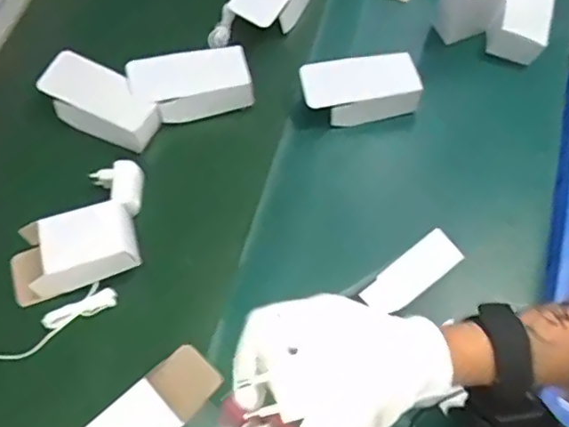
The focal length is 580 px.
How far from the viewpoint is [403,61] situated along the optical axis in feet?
2.444

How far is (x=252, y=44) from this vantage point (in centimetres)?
76.5

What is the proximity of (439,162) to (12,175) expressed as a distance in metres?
0.598

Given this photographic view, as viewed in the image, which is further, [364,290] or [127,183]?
[127,183]

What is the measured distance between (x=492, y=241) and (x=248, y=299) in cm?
34.4

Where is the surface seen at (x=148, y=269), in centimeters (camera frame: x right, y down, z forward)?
(-18.1, 7.4, 77.6)

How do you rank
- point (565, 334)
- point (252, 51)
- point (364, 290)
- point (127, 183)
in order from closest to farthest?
1. point (565, 334)
2. point (364, 290)
3. point (127, 183)
4. point (252, 51)

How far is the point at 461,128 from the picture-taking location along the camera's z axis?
32.09 inches

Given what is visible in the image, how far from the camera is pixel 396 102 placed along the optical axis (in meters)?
0.742

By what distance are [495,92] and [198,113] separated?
0.399m

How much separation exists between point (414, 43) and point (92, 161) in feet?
1.613

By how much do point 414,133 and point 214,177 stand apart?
0.281 meters

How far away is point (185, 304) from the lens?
78.8 cm

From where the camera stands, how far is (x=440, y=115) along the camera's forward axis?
2.681 feet

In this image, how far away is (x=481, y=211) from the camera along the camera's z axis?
803 mm

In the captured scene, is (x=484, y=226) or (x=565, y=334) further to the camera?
(x=484, y=226)

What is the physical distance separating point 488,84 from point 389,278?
0.355m

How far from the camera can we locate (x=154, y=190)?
2.491ft

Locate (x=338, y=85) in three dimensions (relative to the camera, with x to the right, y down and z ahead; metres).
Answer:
(0.066, -0.156, 0.722)

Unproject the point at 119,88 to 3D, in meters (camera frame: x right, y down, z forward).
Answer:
(-0.201, -0.152, 0.723)

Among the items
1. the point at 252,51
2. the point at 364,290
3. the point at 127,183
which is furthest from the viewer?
the point at 252,51

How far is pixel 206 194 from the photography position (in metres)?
0.767

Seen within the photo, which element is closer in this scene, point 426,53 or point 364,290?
point 364,290
